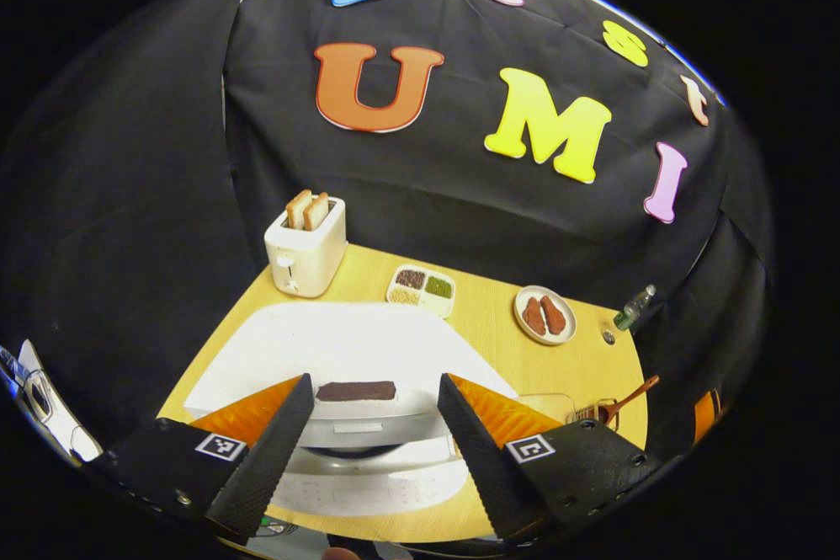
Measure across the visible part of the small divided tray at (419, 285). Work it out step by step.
Physical span ≈ 14.9 cm
Edge pixels: (390, 280), (453, 298)
Span in pixels = sqrt((453 - 390)^2 + (298 - 280)^2) = 66 px
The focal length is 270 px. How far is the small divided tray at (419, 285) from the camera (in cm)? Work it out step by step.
Distance from the camera = focal length * physical span / span in pixels = 270 * 14.9 / 66 = 61.0 cm
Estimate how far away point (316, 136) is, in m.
0.626
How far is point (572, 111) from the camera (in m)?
0.441
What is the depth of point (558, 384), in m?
0.424
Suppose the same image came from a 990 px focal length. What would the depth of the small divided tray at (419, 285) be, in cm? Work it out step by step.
Distance from the camera = focal length * physical span / span in pixels = 990 * 14.9 / 66 = 223.5 cm
